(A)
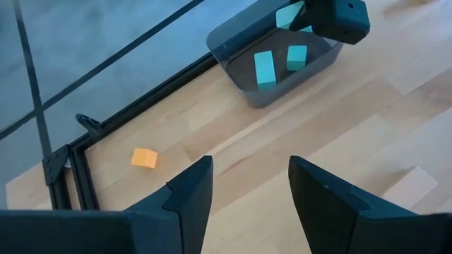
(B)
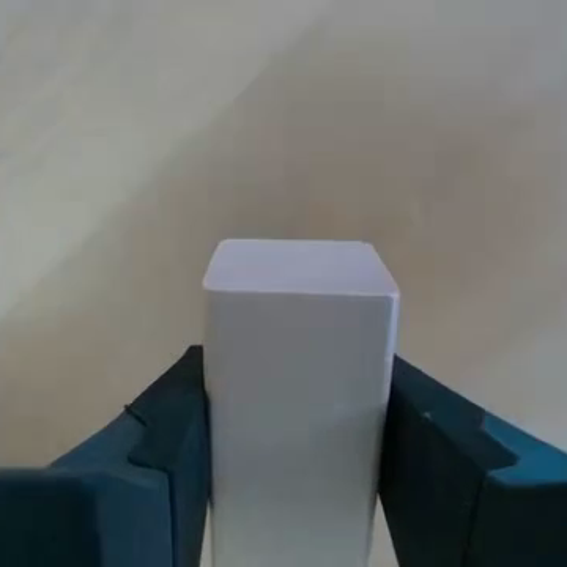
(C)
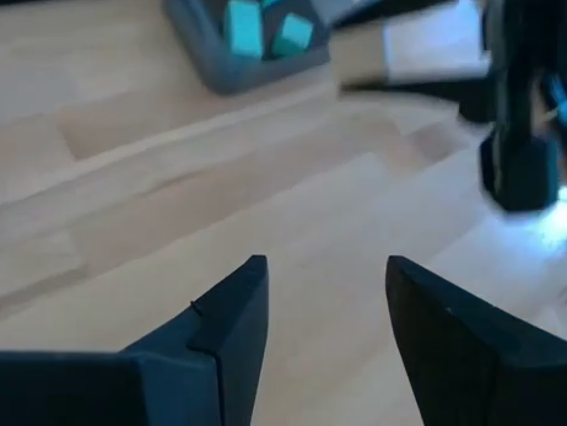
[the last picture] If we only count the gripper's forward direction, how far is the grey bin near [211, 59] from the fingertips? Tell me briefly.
Estimated 28.4 centimeters.
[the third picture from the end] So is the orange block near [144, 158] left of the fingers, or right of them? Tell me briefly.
Left, as far as I can tell.
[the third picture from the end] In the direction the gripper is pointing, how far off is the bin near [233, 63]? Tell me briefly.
36.2 centimeters or so.
